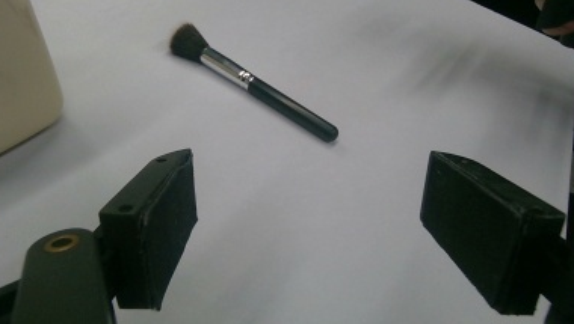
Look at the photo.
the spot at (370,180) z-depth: 0.230 m
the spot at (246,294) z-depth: 0.160 m
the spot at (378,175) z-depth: 0.234 m
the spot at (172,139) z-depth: 0.208 m
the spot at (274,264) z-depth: 0.173 m
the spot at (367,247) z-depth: 0.195 m
